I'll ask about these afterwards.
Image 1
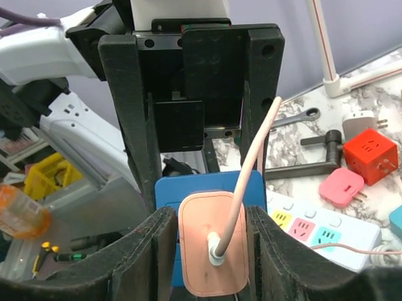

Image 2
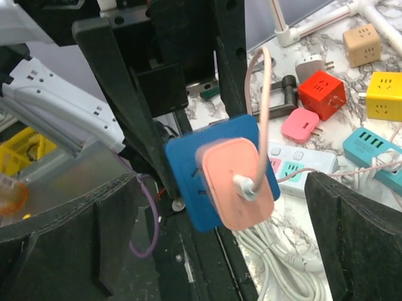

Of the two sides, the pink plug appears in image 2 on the right.
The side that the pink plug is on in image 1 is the right.
